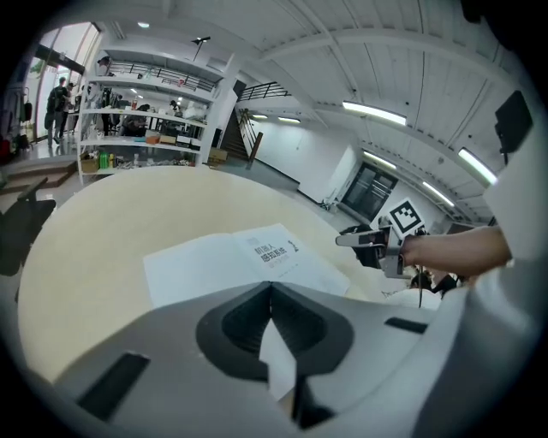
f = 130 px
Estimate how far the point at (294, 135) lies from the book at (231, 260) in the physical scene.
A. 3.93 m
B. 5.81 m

B.

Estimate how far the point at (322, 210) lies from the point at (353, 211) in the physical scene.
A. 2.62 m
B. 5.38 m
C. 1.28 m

A.

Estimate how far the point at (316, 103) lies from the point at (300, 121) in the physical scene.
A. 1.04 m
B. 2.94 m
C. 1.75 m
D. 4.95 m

C.

